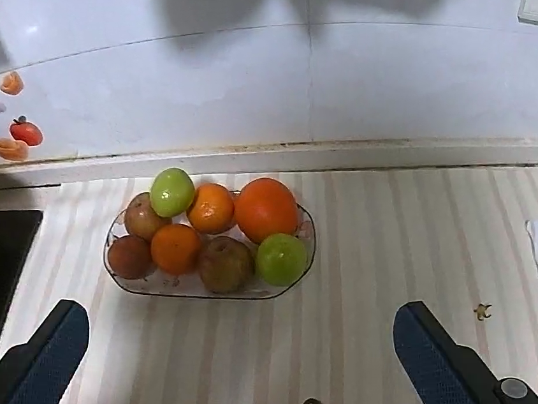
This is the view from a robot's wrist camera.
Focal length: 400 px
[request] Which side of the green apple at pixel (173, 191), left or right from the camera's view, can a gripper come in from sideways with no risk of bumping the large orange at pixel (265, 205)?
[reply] left
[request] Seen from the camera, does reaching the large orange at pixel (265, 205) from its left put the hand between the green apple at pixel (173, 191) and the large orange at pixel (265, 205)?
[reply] yes
